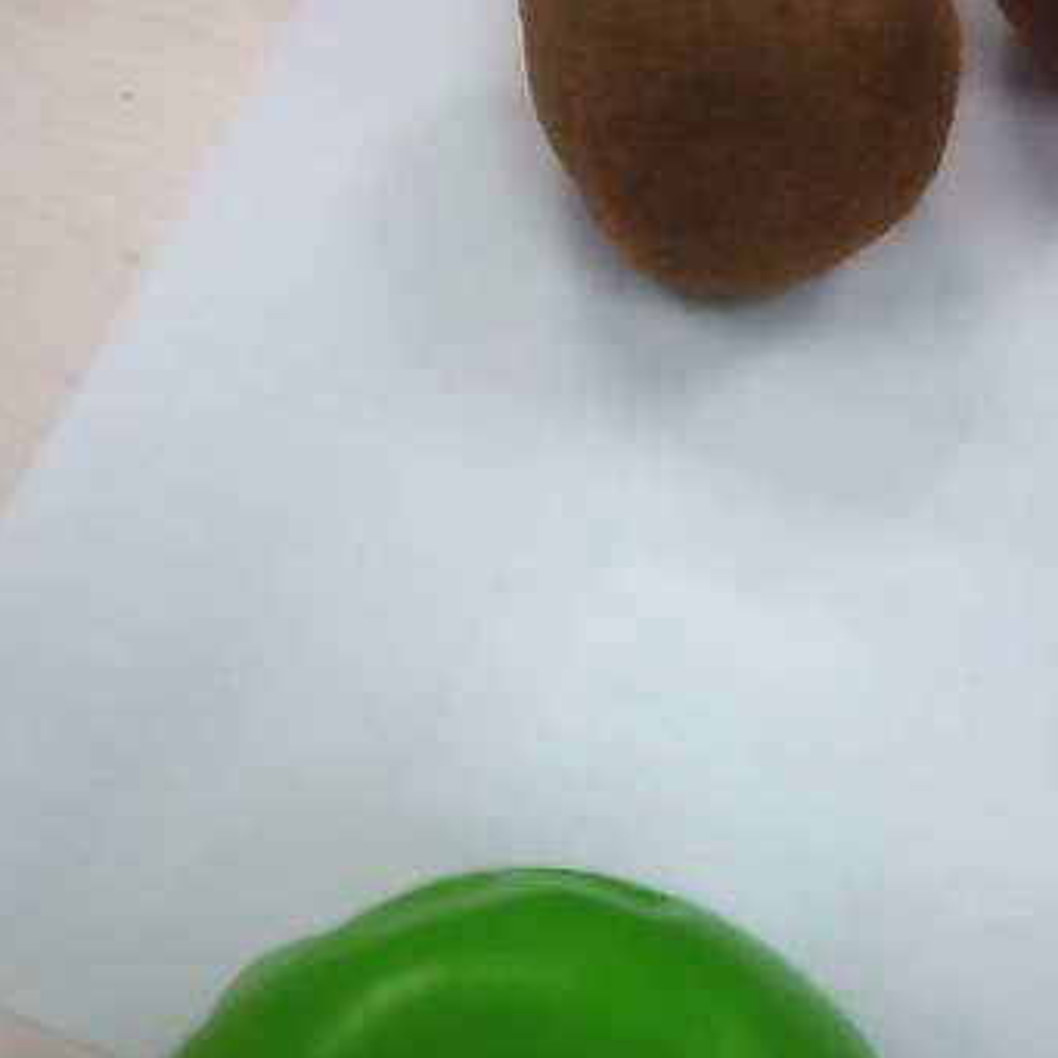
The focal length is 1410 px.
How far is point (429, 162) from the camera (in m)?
0.238
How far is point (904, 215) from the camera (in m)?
0.205
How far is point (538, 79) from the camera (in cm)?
20.6
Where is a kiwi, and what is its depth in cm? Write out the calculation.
Pixel: (739, 85)
Edges: (538, 108), (950, 108)
Apparent size = 950 - 538 = 412 px
Physical size ~ 5.7 cm
Distance from the camera = focal length * physical size / apparent size = 1410 * 5.7 / 412 = 19.5 cm
